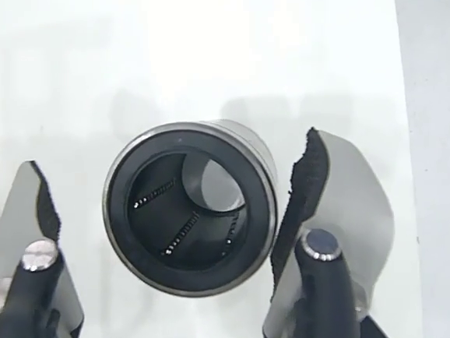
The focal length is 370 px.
object width the linear bearing - 4.9 centimeters.
